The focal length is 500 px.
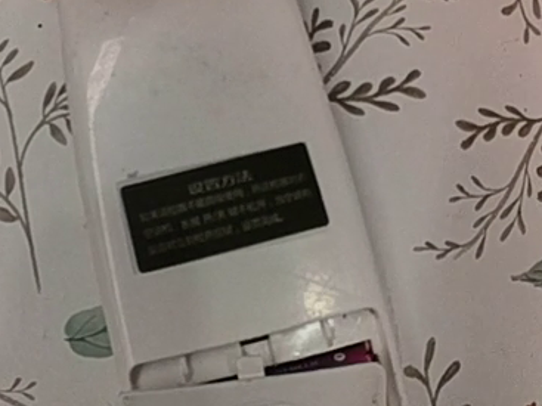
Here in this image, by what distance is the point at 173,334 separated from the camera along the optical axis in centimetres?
8.9

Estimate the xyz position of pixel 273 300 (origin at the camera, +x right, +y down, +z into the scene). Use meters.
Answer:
(0.001, 0.018, 0.092)

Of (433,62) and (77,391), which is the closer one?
(77,391)

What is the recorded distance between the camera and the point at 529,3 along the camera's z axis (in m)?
0.14

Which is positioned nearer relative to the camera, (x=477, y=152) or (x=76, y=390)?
(x=76, y=390)

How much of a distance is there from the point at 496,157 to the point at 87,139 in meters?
0.10

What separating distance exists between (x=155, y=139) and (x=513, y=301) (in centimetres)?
9.2

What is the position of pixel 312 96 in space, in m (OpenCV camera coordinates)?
(0.009, -0.022, 0.102)

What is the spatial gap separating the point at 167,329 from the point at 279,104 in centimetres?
4.9

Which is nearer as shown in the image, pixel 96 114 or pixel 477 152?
pixel 96 114

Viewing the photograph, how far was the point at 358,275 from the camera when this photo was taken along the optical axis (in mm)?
94

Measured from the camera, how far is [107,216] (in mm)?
93

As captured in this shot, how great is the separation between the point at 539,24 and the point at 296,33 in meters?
0.09

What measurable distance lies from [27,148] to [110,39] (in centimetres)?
3.6

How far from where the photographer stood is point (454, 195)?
0.390 feet

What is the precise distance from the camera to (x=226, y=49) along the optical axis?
0.10m

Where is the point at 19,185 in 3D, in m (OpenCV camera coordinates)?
(-0.060, -0.005, 0.111)

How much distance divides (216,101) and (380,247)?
5.0 centimetres

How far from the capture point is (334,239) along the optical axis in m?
0.10

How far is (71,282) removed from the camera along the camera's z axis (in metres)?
0.11

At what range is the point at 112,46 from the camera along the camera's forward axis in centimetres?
10.1
